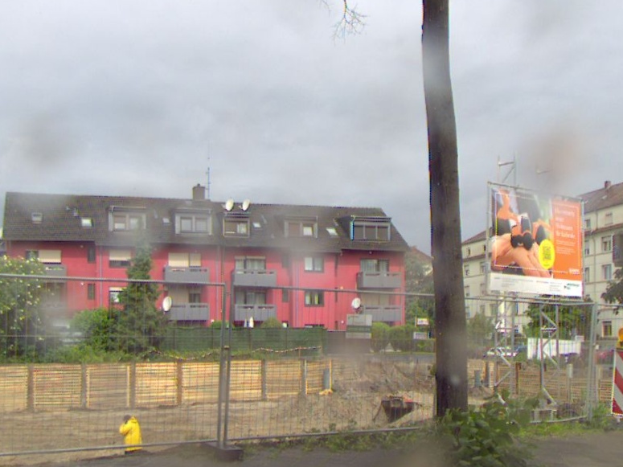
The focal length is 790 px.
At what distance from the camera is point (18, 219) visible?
6026 centimetres

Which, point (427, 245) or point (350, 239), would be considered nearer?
point (427, 245)

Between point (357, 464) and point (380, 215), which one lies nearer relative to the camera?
point (357, 464)

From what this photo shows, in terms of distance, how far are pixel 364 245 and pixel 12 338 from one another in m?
35.1

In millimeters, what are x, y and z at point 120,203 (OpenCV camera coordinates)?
(-15263, -2331, 62564)

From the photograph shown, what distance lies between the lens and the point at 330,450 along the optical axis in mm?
9338

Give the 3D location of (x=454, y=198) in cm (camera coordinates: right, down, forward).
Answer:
(120, -27, 700)

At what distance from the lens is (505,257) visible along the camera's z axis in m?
16.0

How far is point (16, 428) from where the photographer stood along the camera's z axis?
98.5ft

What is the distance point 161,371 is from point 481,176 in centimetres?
3345

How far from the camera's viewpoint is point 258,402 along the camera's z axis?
43.2 meters

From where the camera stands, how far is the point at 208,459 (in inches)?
344

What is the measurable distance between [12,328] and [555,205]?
110ft

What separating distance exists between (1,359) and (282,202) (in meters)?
36.2

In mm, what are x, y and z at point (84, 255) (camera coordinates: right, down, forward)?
(-17894, 1554, 61116)

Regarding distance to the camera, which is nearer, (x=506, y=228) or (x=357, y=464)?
(x=357, y=464)

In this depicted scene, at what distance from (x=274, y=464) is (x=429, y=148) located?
3.52 meters

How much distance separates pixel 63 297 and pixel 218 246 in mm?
13376

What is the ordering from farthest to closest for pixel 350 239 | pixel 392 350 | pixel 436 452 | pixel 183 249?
pixel 350 239, pixel 183 249, pixel 392 350, pixel 436 452

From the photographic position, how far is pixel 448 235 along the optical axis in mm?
7030

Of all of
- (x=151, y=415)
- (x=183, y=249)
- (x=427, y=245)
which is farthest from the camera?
(x=183, y=249)

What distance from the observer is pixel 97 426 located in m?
31.4

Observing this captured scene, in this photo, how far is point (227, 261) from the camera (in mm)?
65725
